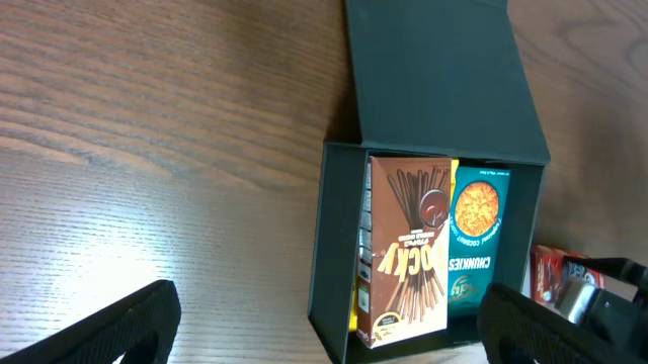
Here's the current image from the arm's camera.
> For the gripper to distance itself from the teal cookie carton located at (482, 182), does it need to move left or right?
Left
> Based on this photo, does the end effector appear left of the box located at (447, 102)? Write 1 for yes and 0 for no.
1
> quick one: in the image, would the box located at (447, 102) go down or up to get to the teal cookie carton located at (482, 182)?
Down
